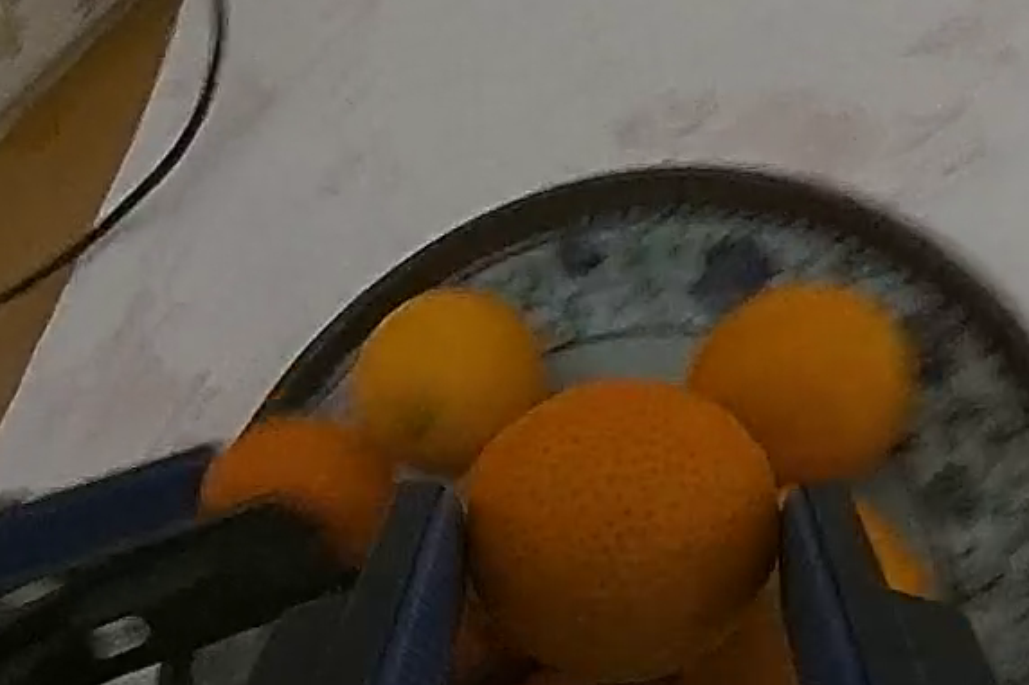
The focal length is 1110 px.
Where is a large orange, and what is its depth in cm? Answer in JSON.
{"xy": [626, 531], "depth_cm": 11.2}
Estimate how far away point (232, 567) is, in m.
0.15
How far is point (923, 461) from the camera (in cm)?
16.6
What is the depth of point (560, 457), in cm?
11.6
